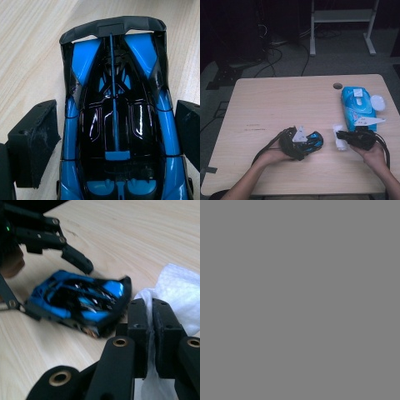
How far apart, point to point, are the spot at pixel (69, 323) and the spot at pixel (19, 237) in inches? 4.0 inches
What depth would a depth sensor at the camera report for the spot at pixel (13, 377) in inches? 7.9 inches
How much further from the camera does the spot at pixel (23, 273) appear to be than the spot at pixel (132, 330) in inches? 10.4 inches
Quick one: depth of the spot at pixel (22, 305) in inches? 7.8 inches
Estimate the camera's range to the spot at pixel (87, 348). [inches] 7.6 inches
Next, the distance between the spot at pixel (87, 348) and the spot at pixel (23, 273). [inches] 8.2 inches
